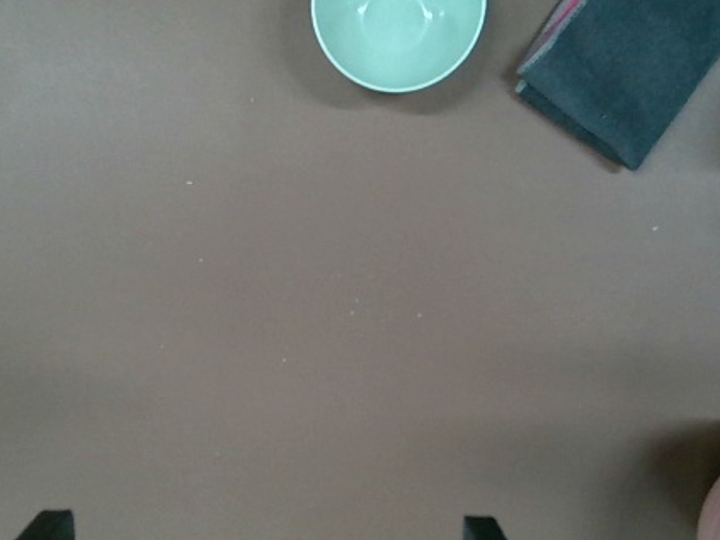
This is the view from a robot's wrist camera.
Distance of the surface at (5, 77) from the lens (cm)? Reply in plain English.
Somewhere near 51.6 centimeters.
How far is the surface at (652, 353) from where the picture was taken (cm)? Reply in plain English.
Roughly 54.1 centimeters from the viewpoint.
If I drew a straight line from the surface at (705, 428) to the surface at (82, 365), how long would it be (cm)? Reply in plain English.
My estimate is 52.0 centimeters.
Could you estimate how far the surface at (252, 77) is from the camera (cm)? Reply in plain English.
The surface at (252, 77) sits about 51.6 centimeters away.
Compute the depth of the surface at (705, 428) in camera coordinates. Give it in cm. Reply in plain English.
The depth is 54.8 centimeters.
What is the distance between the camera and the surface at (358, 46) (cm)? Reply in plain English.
Looks like 50.2 centimeters.
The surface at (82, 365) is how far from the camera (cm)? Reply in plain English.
The surface at (82, 365) sits about 54.5 centimeters away.
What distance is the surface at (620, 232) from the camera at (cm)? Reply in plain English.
I'd say 52.9 centimeters.
